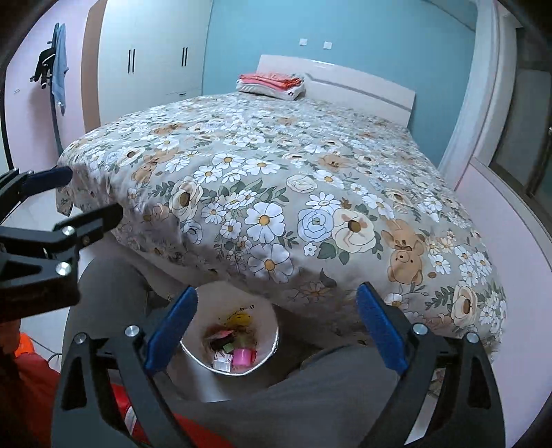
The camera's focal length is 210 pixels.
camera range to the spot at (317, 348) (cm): 68.7
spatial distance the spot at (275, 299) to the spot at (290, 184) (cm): 23.3
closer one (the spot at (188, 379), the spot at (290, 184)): spot at (290, 184)
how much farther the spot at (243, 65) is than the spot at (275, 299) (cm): 162.7
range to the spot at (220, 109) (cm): 108.5
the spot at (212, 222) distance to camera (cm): 38.8
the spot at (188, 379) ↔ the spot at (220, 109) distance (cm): 135.2
